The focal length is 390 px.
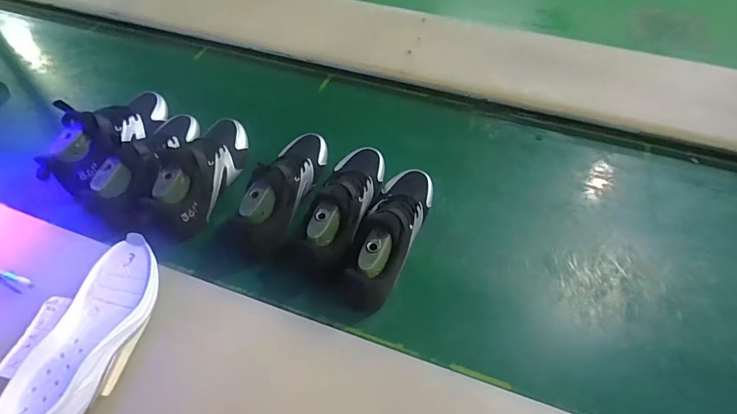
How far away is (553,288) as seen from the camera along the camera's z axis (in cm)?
58.3

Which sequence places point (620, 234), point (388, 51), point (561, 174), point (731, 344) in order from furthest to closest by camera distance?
point (388, 51) → point (561, 174) → point (620, 234) → point (731, 344)

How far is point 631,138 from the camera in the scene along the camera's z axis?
30.88 inches

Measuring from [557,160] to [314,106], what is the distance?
0.507m

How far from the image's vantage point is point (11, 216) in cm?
59.5

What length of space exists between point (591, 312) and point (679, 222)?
0.268 m

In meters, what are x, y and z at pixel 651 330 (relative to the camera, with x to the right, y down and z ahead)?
(0.392, 0.171, 0.543)

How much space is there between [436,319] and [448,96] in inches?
19.53

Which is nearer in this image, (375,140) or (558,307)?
(558,307)

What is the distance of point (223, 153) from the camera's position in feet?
2.239

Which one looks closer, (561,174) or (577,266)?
(577,266)

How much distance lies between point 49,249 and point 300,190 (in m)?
0.365

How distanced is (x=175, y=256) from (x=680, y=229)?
82.2cm

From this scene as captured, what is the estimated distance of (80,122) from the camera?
0.647 metres

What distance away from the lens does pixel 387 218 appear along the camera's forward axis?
523mm

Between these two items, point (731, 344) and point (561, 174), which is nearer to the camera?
point (731, 344)

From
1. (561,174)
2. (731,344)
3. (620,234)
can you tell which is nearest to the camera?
(731,344)

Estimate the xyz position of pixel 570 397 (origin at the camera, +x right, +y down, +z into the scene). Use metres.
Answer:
(0.259, 0.244, 0.502)

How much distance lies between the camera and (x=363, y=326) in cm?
59.6

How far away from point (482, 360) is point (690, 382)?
0.258 meters

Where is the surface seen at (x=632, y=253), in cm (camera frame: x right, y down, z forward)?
(42.3, 7.4, 62.8)

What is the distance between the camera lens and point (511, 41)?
1197mm

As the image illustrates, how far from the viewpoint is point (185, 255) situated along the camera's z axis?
1.974 ft
